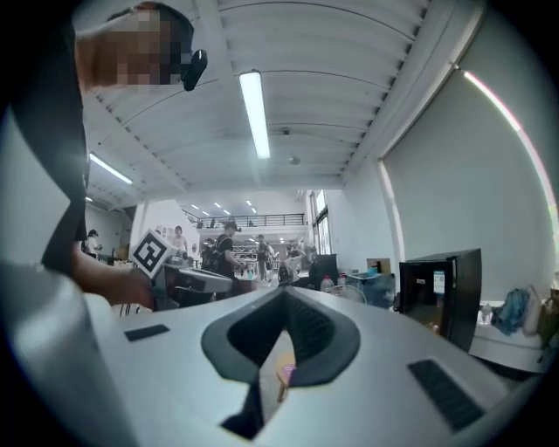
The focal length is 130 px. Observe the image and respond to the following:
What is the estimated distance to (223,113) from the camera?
134.8 centimetres

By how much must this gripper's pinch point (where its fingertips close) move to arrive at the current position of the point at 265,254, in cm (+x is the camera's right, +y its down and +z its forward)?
(-64.0, 107.2, 426.4)

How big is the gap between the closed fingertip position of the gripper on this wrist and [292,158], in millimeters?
2040

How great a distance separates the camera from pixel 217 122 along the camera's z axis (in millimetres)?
1470

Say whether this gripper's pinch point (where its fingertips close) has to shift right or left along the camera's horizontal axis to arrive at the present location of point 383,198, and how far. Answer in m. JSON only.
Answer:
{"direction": "right", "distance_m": 1.491}

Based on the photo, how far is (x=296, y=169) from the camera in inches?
107.64

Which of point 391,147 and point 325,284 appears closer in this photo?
point 391,147

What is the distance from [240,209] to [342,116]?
5.36 meters

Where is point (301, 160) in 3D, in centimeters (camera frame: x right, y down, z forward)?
(34.7, -120.8, 243.3)

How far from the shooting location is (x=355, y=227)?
251.2 cm

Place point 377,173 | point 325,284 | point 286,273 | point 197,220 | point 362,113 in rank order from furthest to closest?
point 197,220
point 286,273
point 325,284
point 377,173
point 362,113

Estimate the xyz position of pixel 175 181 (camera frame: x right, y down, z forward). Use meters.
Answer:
(-2.510, -0.932, 2.449)

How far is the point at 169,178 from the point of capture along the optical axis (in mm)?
2264

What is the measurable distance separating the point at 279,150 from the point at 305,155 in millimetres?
510

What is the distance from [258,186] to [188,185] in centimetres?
185.1

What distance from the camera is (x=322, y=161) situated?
2.46m

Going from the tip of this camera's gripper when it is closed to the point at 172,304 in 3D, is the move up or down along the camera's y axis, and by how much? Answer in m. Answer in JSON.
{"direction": "down", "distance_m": 0.082}

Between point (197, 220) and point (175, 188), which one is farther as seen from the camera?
point (197, 220)

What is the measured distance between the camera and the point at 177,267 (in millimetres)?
172

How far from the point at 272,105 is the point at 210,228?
16.742ft

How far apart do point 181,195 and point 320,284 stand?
3.96 meters

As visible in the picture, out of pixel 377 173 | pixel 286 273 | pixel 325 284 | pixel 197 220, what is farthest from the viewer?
pixel 197 220

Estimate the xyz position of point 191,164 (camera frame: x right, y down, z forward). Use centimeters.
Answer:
(-187.2, -115.7, 222.1)

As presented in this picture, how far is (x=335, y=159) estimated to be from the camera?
2.40 m

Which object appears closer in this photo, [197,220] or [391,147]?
[391,147]

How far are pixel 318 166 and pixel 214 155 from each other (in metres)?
2.07

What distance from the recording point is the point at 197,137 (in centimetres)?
164.7
